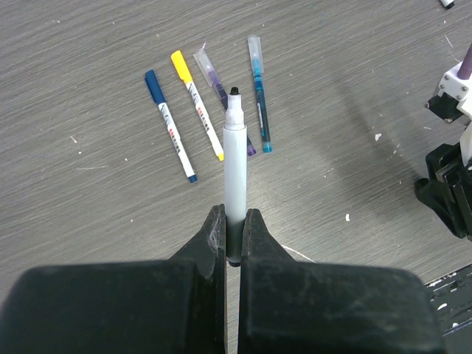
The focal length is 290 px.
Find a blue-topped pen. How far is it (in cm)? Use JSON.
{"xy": [253, 40], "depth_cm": 34.4}
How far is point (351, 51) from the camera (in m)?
0.356
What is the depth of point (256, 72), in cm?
34.4
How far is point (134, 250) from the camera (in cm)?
34.2
